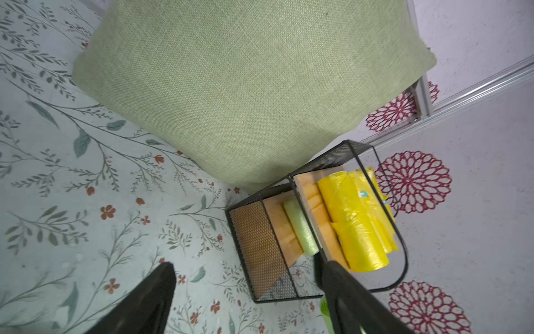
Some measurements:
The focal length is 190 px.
From the camera's view, to sweep the yellow roll near (x=362, y=247) away from the gripper, do you sweep to the right?

yes

Suppose you stand behind the camera facing the same way. Which shoulder, right or left, is the yellow roll near (x=362, y=247) closer to?

right

